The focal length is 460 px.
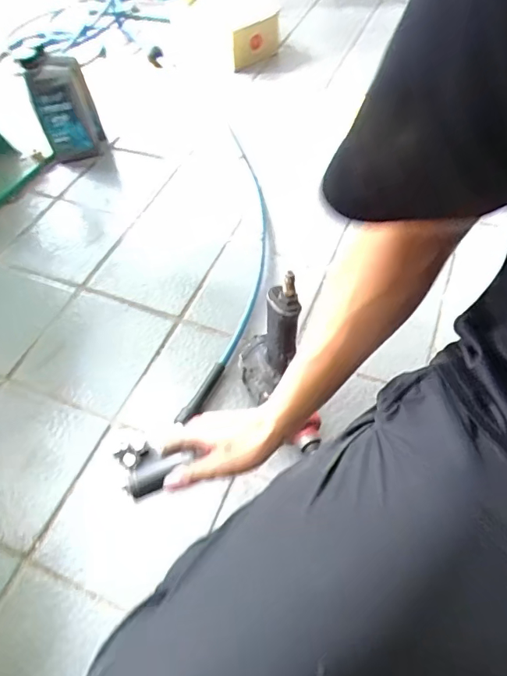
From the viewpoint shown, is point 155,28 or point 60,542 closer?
point 60,542

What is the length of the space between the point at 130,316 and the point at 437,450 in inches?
24.00

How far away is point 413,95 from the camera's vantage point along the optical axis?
0.662 feet

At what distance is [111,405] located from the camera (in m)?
0.723

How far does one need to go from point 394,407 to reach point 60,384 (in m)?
0.571

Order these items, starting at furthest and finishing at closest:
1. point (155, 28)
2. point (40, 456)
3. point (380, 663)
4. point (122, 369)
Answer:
point (155, 28) > point (122, 369) > point (40, 456) > point (380, 663)

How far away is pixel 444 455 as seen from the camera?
32.4 centimetres

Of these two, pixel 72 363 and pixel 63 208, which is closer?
pixel 72 363

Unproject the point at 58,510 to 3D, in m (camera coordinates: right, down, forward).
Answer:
(-0.263, 0.234, 0.627)

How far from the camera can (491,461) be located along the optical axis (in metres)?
0.326

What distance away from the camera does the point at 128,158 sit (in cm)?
109.8

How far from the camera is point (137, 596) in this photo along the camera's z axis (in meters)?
0.567

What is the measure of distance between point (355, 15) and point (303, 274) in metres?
0.974

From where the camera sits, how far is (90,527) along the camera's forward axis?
2.014 feet

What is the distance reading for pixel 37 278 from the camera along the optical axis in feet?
2.903

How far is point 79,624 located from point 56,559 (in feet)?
0.277

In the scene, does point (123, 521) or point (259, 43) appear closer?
point (123, 521)

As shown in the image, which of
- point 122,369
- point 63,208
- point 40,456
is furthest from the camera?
point 63,208

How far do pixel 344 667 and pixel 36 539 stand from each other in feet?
1.663

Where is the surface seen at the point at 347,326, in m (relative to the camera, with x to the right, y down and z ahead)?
(0.081, -0.010, 0.402)

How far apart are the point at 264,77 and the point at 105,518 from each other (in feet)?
3.901

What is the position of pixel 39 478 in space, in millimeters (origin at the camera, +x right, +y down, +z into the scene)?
(-301, 198, 653)

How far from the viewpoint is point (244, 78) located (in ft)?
4.307
